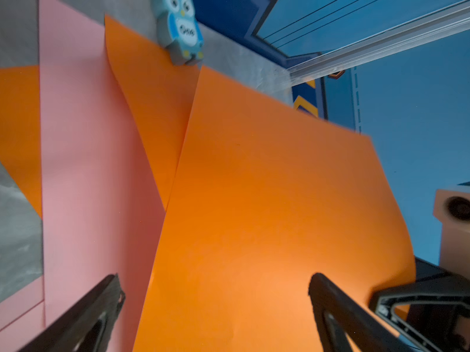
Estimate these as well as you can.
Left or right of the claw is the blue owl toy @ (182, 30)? Left.
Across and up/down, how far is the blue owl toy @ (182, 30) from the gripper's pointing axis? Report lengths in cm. Left: 3.7 cm and up: 12.1 cm.
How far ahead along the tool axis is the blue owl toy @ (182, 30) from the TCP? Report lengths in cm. 19.5 cm.
